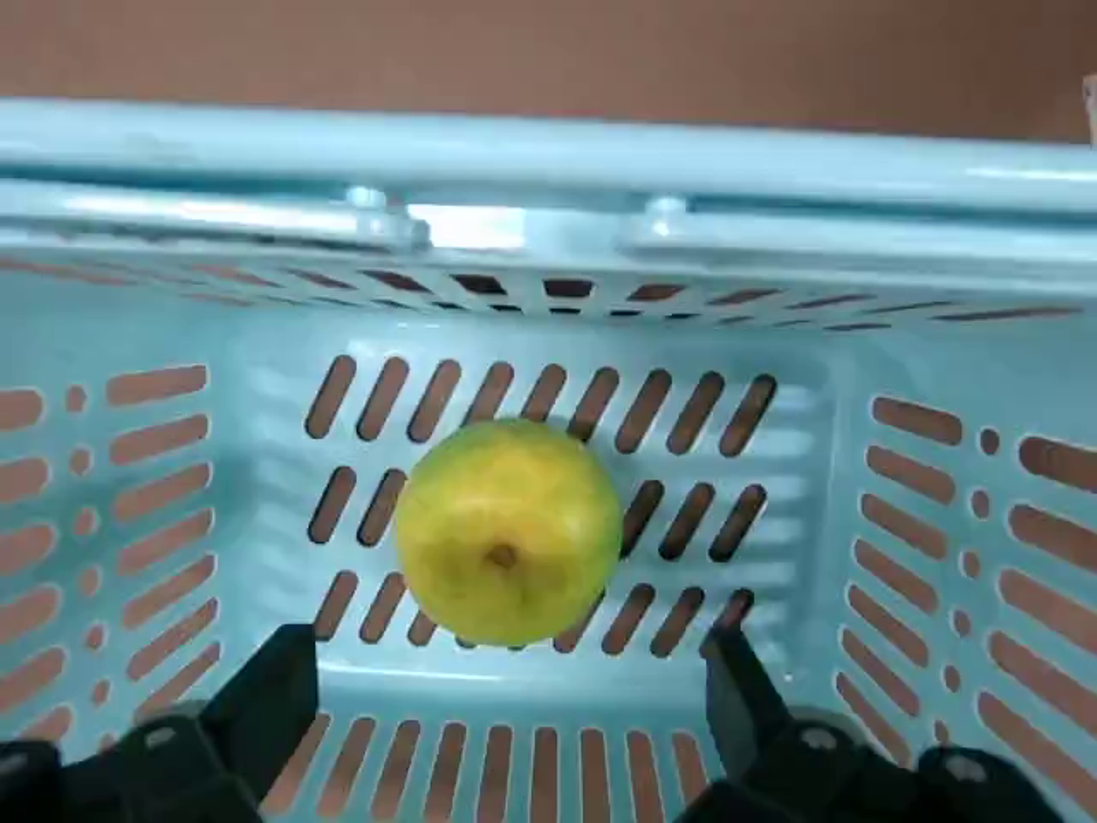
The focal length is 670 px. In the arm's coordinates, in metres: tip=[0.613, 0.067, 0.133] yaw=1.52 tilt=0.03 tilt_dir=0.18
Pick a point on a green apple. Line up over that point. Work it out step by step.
Green apple: at (511, 530)
Where the gripper would land: (528, 546)
Error right in the picture ≈ -0.005 m
Error up in the picture ≈ 0.005 m
Picture right, in the arm's axes = (cos(yaw), sin(yaw)) = (cos(1.52), sin(1.52)) = (0.051, 0.999)
Picture up, in the arm's axes = (-sin(yaw), cos(yaw)) = (-0.999, 0.051)
Move = error right × picture right + error up × picture up = -0.005 × (0.051, 0.999) + 0.005 × (-0.999, 0.051) = (-0.005, -0.005) m
Target = tip + move = (0.613, 0.067) + (-0.005, -0.005) = (0.608, 0.062) m
Distance to move = √((-0.005)² + (-0.005)²) = 0.007 m
Lined up to begin with (within 0.02 m)? 0.007 < 0.02, so yes
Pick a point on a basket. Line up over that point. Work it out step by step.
Basket: at (686, 144)
Where the gripper would land: (528, 546)
Error right in the picture ≈ 0.027 m
Error up in the picture ≈ 0.098 m
Picture right, in the arm's axes = (cos(yaw), sin(yaw)) = (cos(1.52), sin(1.52)) = (0.051, 0.999)
Picture up, in the arm's axes = (-sin(yaw), cos(yaw)) = (-0.999, 0.051)
Move = error right × picture right + error up × picture up = 0.027 × (0.051, 0.999) + 0.098 × (-0.999, 0.051) = (-0.097, 0.032) m
Target = tip + move = (0.613, 0.067) + (-0.097, 0.032) = (0.516, 0.099) m
Distance to move = √((-0.097)² + 0.032²) = 0.102 m
Lined up to begin with (within 0.02 m)? 0.102 ≥ 0.02, so no
